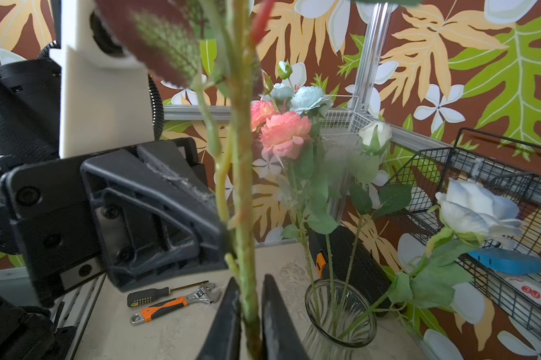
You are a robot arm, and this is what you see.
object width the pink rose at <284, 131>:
67 millimeters.
